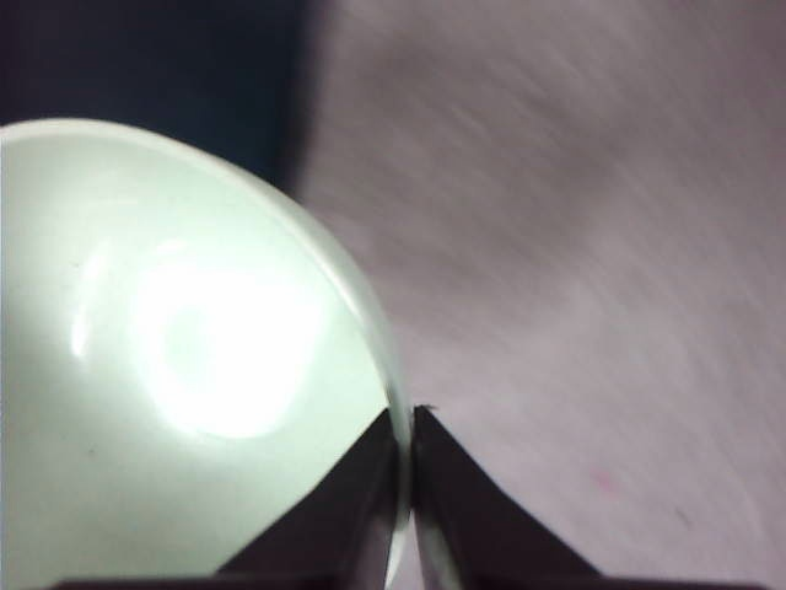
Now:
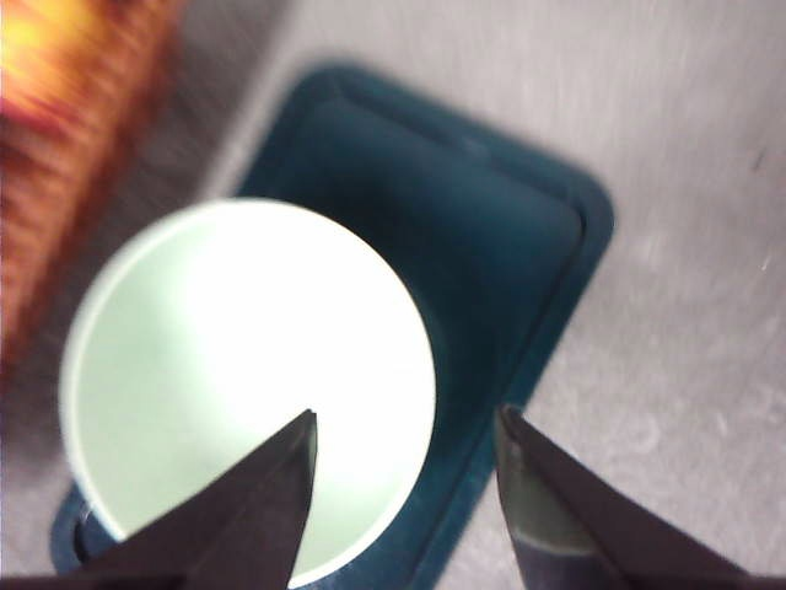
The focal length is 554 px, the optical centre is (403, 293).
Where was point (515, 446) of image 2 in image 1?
on the gripper
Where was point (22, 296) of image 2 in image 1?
out of view
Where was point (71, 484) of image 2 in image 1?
out of view
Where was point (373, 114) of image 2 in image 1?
out of view
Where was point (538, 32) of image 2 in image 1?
out of view
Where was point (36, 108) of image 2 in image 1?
out of view
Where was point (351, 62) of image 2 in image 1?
out of view
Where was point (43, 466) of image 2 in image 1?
out of view
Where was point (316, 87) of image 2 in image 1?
out of view
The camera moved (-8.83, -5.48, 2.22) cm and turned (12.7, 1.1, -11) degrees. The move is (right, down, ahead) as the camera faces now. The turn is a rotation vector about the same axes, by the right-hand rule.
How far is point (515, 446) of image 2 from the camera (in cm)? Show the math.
Match in image 1: it moves with the camera, so can't triangulate
Depth by eye ≈ 10.5 cm
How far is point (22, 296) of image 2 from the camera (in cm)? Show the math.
Match in image 1: out of view, so can't triangulate
Depth by eye ≈ 21.3 cm
